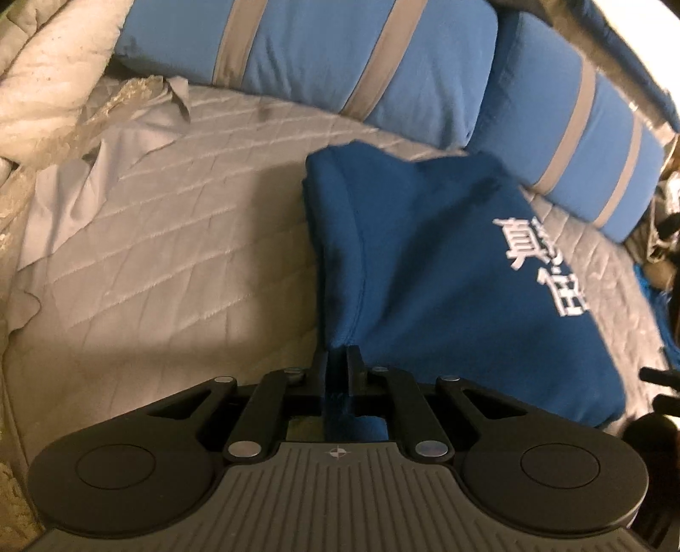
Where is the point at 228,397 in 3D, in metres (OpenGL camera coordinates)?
(-0.030, -0.032, -0.081)

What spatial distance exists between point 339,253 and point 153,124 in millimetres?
276

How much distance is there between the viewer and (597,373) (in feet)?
0.48

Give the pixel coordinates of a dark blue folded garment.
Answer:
(446, 272)

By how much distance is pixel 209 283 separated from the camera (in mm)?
208

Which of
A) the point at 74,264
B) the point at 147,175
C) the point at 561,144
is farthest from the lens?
the point at 561,144

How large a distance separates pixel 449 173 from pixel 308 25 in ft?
0.90

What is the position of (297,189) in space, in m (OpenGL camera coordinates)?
(-0.039, 0.094, -0.303)

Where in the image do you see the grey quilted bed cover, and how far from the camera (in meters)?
(170,263), 0.206 meters

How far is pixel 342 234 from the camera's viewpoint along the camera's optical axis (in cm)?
17.5

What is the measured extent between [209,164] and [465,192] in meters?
0.25

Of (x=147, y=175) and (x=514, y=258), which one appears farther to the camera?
(x=147, y=175)

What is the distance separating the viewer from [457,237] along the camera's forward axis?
215 millimetres

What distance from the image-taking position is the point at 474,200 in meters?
0.25

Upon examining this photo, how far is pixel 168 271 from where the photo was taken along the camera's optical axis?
0.20 metres

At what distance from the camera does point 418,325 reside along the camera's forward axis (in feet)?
0.52

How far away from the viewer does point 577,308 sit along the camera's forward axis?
0.18 m

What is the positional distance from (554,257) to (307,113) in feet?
1.22

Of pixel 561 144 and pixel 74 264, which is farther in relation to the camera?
pixel 561 144
